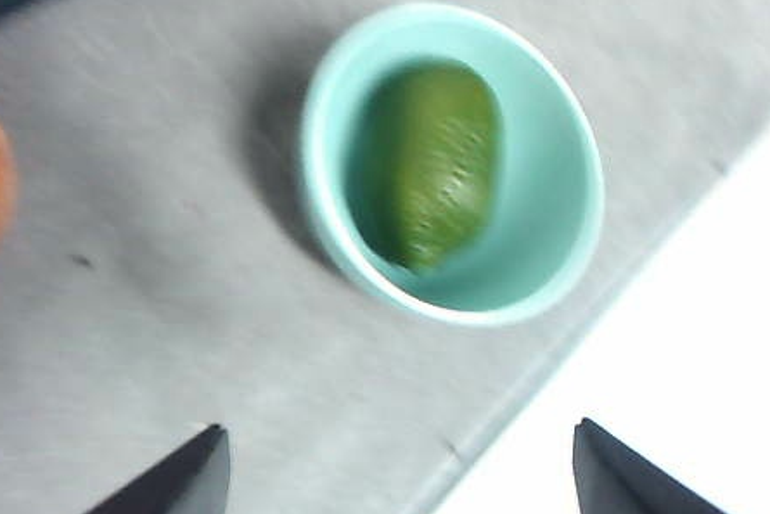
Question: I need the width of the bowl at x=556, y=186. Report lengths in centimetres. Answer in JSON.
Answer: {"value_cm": 12.4}

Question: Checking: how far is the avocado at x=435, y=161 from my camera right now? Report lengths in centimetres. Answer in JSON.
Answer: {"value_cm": 29.2}

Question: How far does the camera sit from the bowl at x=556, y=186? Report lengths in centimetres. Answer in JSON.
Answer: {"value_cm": 32.3}

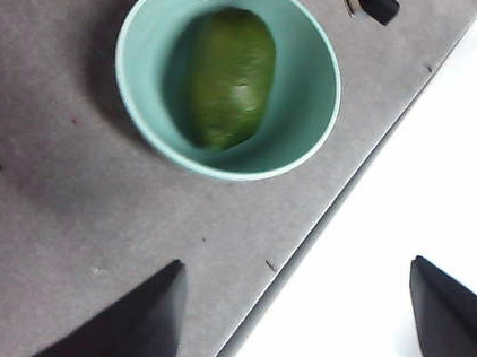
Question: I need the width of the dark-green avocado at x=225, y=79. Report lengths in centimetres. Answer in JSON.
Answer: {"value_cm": 4.7}

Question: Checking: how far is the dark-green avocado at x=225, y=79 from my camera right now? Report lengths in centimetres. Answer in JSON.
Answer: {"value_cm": 28.2}

